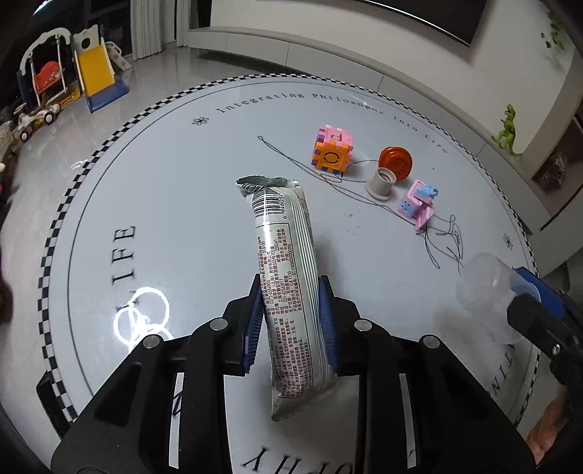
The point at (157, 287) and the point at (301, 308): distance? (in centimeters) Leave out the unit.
11.6
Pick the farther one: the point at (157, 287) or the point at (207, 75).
point at (207, 75)
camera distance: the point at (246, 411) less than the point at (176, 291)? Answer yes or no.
Yes
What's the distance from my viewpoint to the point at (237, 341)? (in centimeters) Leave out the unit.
7.0
